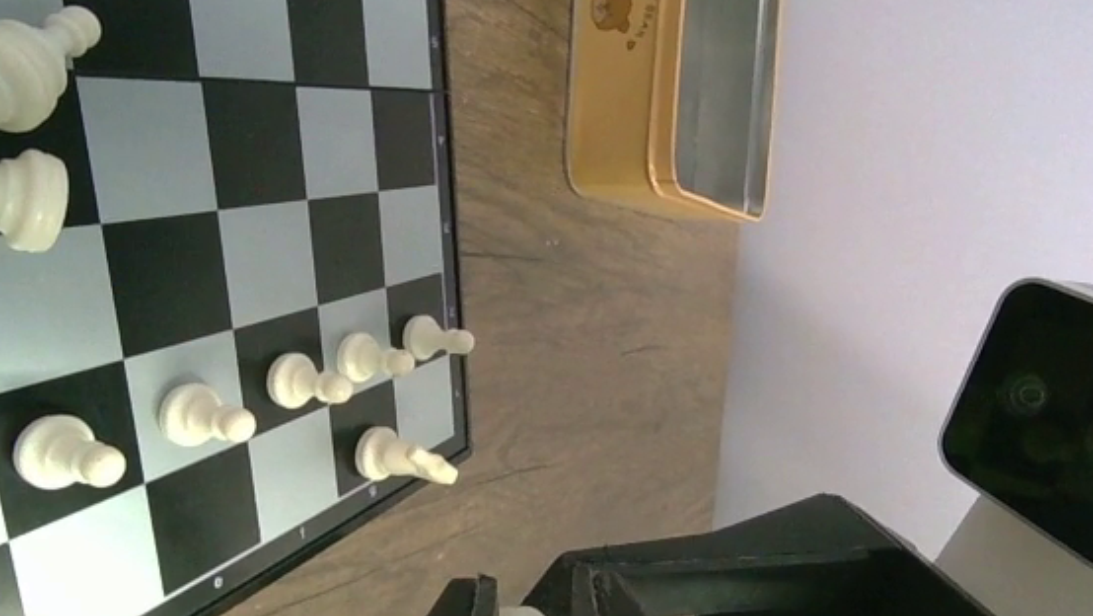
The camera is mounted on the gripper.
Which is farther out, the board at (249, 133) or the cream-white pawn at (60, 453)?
The board sits farther back.

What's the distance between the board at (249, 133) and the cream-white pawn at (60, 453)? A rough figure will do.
Looks like 0.09 meters.

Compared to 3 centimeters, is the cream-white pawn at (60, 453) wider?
No

